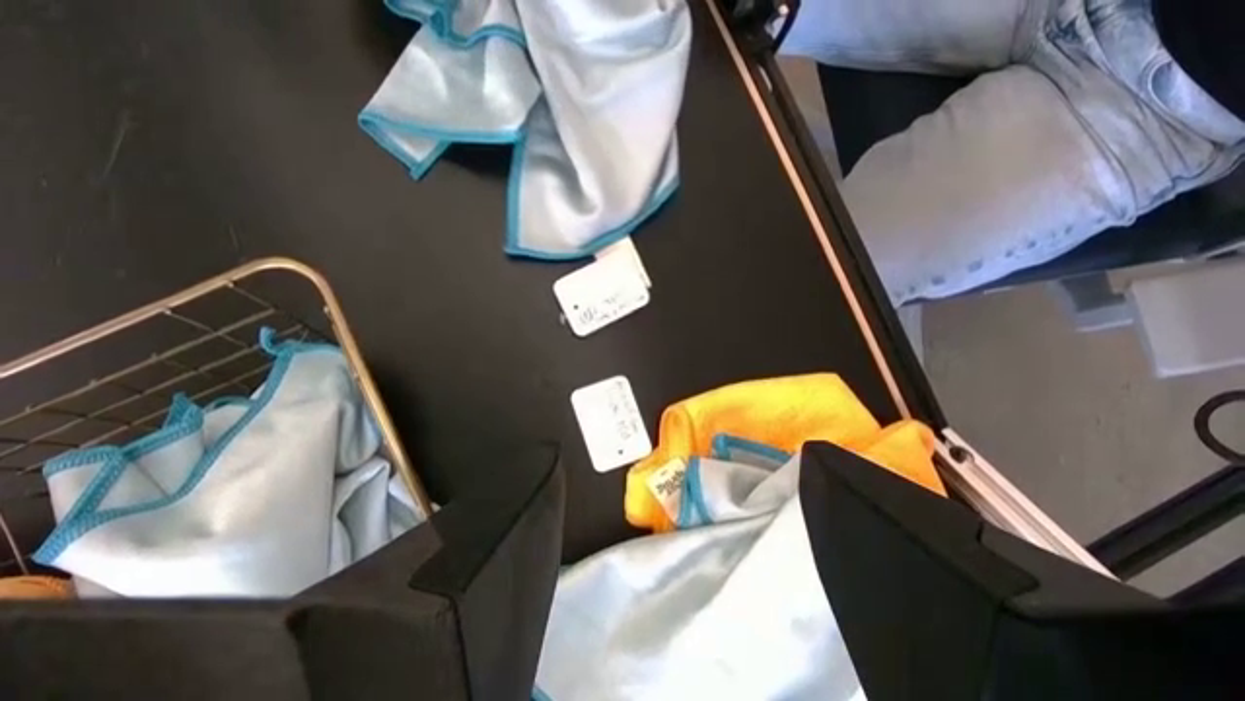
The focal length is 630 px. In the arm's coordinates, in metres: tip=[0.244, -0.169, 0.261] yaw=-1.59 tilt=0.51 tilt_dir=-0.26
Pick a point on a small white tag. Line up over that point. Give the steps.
Small white tag: pixel (604, 402)
Spot straight below the gripper: (588, 452)
Gap right in the image ≈ 0.009 m
Gap up in the image ≈ 0.029 m
Image right, in the arm's axes = (cos(yaw), sin(yaw)) = (cos(-1.59), sin(-1.59)) = (-0.019, -1.000)
Image up, in the arm's axes = (-sin(yaw), cos(yaw)) = (1.000, -0.019)
Move = gap right × image right + gap up × image up = 0.009 × (-0.019, -1.000) + 0.029 × (1.000, -0.019) = (0.029, -0.010) m
New position = tip + move = (0.244, -0.169) + (0.029, -0.010) = (0.273, -0.179) m
Length of the move = √(0.029² + (-0.010)²) = 0.031 m
Lined up before moving (within 0.02 m)? 0.031 ≥ 0.02, so no
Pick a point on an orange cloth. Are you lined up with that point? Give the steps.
Orange cloth: pixel (781, 411)
Spot straight below the gripper: (588, 452)
Gap right in the image ≈ 0.111 m
Gap up in the image ≈ 0.023 m
Image right, in the arm's axes = (cos(yaw), sin(yaw)) = (cos(-1.59), sin(-1.59)) = (-0.019, -1.000)
Image up, in the arm's axes = (-sin(yaw), cos(yaw)) = (1.000, -0.019)
Move = gap right × image right + gap up × image up = 0.111 × (-0.019, -1.000) + 0.023 × (1.000, -0.019) = (0.021, -0.111) m
New position = tip + move = (0.244, -0.169) + (0.021, -0.111) = (0.265, -0.280) m
Length of the move = √(0.021² + (-0.111)²) = 0.113 m
Lined up (within 0.02 m)? 0.113 ≥ 0.02, so no
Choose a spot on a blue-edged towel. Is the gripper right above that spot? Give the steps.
Blue-edged towel: pixel (547, 76)
Spot straight below the gripper: (588, 452)
Gap right in the image ≈ -0.027 m
Gap up in the image ≈ 0.214 m
Image right, in the arm's axes = (cos(yaw), sin(yaw)) = (cos(-1.59), sin(-1.59)) = (-0.019, -1.000)
Image up, in the arm's axes = (-sin(yaw), cos(yaw)) = (1.000, -0.019)
Move = gap right × image right + gap up × image up = -0.027 × (-0.019, -1.000) + 0.214 × (1.000, -0.019) = (0.215, 0.023) m
New position = tip + move = (0.244, -0.169) + (0.215, 0.023) = (0.459, -0.146) m
Length of the move = √(0.215² + 0.023²) = 0.216 m
Lined up (within 0.02 m)? 0.216 ≥ 0.02, so no
